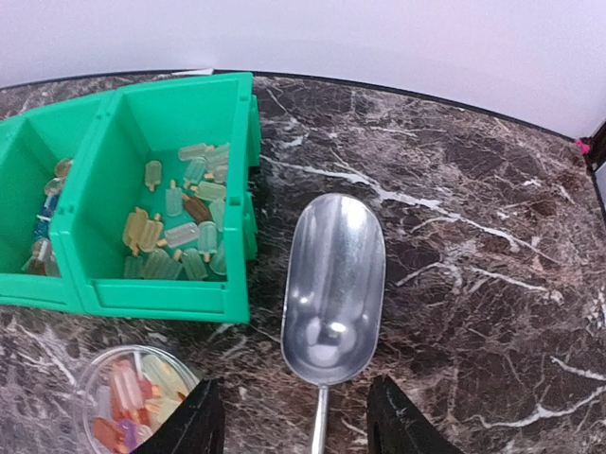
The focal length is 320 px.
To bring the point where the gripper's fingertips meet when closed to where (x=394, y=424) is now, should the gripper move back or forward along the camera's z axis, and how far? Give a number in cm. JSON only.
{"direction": "back", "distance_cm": 2.8}

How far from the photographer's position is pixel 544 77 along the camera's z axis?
28.4 cm

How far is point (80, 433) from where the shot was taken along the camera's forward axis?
0.582ft

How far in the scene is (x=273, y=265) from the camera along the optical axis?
0.800 feet

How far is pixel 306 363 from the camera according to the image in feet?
0.61

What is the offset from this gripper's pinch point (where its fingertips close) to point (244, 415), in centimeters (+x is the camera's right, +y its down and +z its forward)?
(-3.4, 7.5, 9.8)

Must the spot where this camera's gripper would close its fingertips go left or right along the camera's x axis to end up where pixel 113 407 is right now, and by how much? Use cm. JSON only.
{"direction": "left", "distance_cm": 10.6}

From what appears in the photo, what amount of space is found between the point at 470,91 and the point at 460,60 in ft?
0.16

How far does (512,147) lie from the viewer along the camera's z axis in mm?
301

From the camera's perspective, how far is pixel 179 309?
195mm

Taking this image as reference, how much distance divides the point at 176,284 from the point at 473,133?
0.33 m

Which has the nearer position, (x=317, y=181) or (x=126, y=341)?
(x=126, y=341)

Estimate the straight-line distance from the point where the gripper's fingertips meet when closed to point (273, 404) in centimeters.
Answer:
12.3

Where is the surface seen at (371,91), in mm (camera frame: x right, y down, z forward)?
(88, -154, 338)

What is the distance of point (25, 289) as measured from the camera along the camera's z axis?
0.19m

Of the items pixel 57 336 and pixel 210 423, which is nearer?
pixel 210 423

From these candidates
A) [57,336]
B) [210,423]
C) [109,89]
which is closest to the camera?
[210,423]

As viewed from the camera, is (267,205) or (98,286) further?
(267,205)

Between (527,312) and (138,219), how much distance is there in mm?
334

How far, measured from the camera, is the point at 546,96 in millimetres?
306

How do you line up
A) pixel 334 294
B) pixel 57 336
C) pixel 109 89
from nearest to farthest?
pixel 334 294, pixel 57 336, pixel 109 89

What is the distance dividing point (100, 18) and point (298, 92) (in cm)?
30.4

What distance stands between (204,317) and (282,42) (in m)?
0.32

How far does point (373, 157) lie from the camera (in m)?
0.29

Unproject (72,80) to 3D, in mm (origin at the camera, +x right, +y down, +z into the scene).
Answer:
(-346, -229, 389)

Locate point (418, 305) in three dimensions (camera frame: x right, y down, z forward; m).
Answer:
(0.093, 0.058, 0.226)

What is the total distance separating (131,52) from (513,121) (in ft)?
1.73
